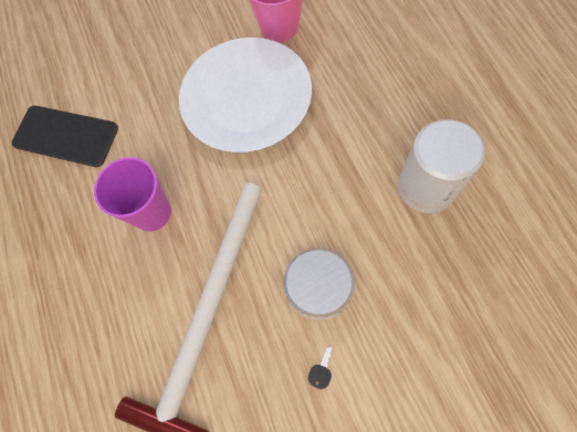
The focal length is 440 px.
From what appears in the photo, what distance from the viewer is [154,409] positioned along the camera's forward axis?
0.497m

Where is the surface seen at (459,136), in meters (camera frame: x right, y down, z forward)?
(0.185, -0.086, 0.491)

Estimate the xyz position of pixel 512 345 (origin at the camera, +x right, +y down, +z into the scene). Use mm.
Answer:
(258, 150, 517)

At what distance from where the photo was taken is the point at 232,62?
670 millimetres

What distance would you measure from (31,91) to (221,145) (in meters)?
0.345

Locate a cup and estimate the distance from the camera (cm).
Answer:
(132, 192), 58.4 cm

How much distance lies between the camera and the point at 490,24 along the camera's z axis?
0.673 m

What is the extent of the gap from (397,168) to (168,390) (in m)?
0.406

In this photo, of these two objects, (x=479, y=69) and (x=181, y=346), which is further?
(x=479, y=69)

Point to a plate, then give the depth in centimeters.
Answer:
(244, 94), 65.5 centimeters

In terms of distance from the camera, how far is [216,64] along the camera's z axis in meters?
0.666

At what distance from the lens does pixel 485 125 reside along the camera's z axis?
0.617m

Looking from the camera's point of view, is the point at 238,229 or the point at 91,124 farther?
the point at 91,124

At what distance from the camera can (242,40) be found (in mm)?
668

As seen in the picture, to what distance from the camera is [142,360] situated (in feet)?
1.752

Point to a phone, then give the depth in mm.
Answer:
(65, 136), 645 mm

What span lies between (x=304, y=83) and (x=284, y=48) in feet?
0.224

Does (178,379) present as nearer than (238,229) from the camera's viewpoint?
Yes

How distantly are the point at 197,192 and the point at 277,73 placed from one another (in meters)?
0.218

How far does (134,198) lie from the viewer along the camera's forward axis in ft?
1.946
